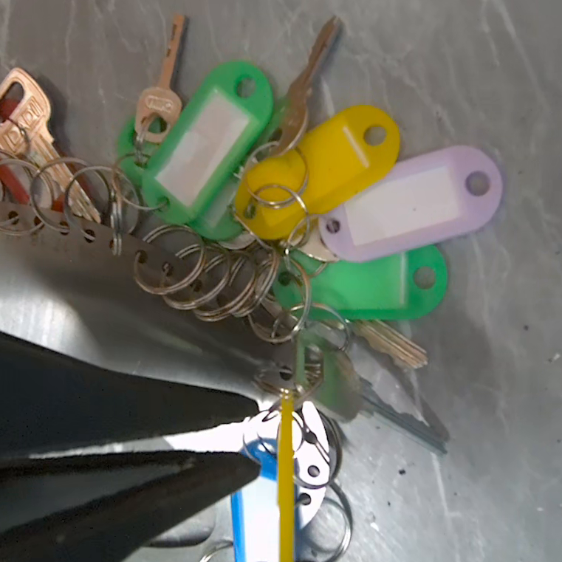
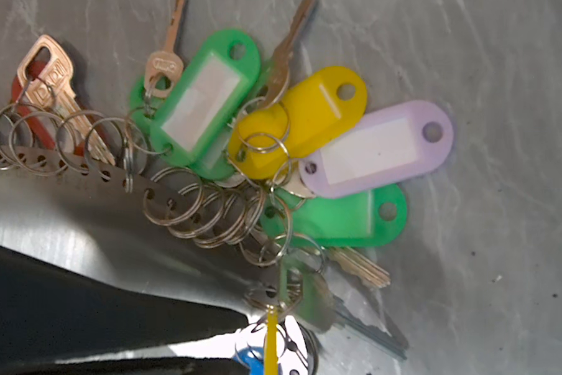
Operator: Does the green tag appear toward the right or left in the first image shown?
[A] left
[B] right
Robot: [A]
